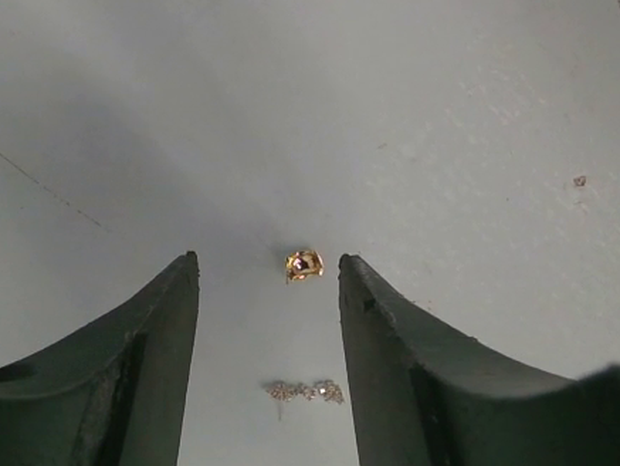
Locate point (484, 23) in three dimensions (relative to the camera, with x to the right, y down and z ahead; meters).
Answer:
(0.056, -0.067, 0.177)

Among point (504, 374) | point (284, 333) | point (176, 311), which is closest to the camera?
point (504, 374)

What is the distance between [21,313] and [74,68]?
3.41 inches

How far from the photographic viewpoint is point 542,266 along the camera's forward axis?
0.20 meters

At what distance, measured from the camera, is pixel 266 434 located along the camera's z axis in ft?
0.67

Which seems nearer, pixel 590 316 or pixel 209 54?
pixel 209 54

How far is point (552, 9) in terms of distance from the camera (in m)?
0.18

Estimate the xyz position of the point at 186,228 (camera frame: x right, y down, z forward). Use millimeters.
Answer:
(-42, -2, 186)

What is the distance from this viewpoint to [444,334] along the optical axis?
9.4cm

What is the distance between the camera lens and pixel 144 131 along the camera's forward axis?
17.8cm

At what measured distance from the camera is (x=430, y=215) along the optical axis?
7.46 inches

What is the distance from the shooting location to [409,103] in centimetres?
18.1

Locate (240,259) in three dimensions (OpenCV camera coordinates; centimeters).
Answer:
(-2.4, 0.9, 18.9)

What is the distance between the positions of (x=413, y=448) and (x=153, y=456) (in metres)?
0.05

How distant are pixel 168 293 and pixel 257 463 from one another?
0.12 meters

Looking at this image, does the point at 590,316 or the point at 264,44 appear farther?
the point at 590,316

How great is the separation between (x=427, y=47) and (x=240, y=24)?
6.1 cm

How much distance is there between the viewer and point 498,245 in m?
0.19

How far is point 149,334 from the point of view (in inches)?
3.58

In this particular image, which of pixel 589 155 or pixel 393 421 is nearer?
pixel 393 421

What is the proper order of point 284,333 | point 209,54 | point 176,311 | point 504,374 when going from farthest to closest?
point 284,333
point 209,54
point 176,311
point 504,374

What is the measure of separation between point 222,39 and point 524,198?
0.11 meters

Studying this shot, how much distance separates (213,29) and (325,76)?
0.04 m
